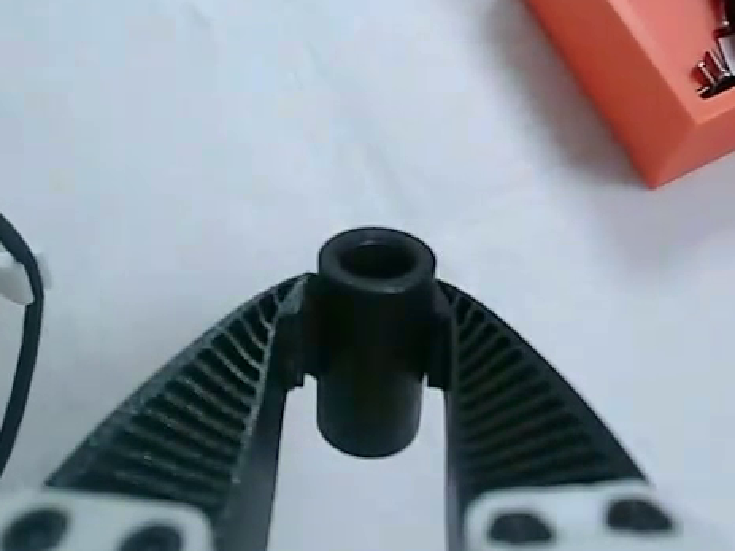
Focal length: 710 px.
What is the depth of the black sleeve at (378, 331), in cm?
13.8
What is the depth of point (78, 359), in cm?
23.5
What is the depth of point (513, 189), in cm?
23.9
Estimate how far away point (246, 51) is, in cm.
26.9
